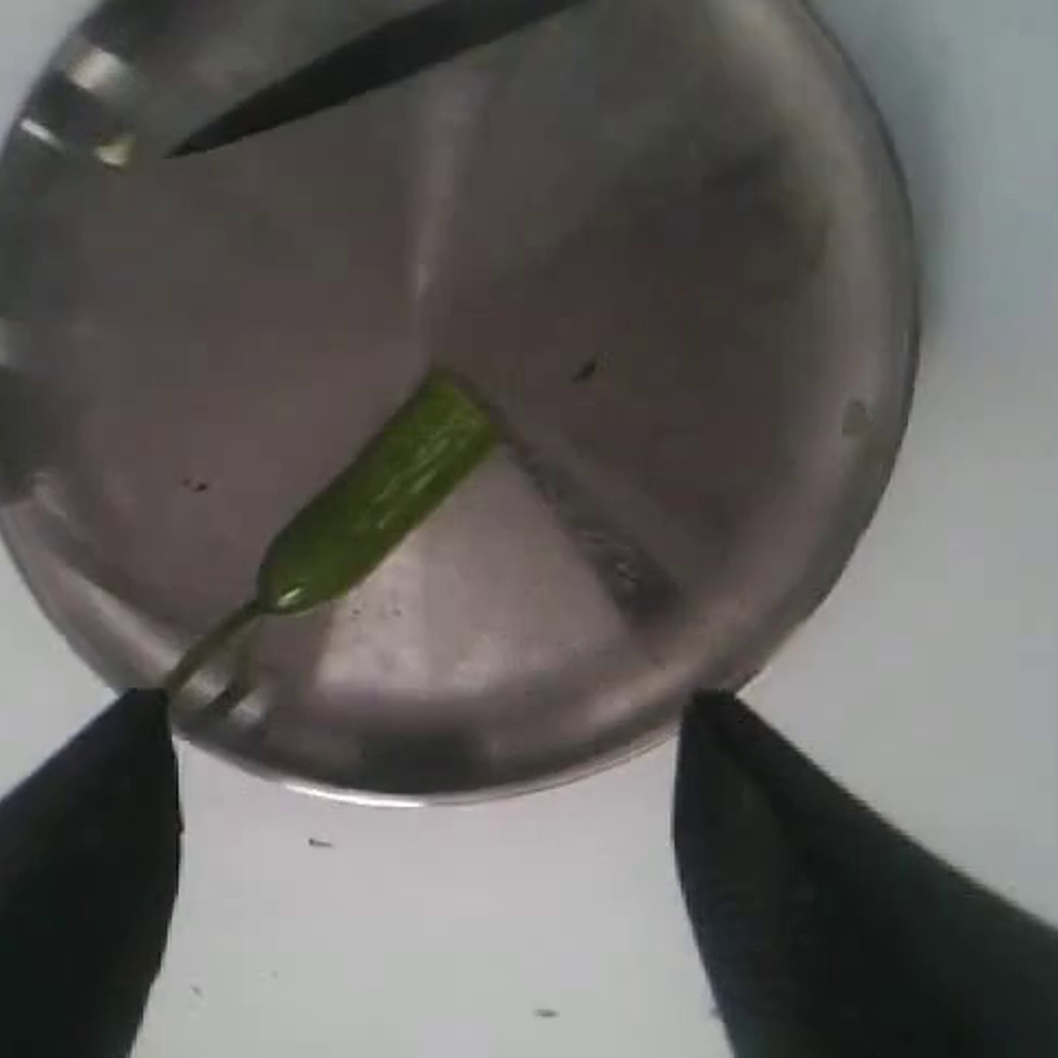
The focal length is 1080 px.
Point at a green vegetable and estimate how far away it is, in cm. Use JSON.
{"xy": [441, 435], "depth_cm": 28.5}
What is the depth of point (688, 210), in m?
0.290
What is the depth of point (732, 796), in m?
0.100
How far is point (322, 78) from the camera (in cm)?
31.1
